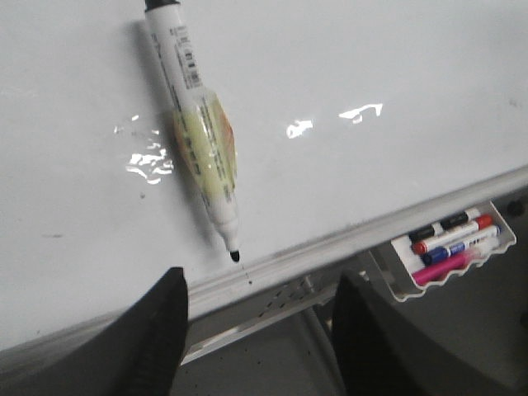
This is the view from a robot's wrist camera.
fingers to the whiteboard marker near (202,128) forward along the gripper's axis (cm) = 9.0
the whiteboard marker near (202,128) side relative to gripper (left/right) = left
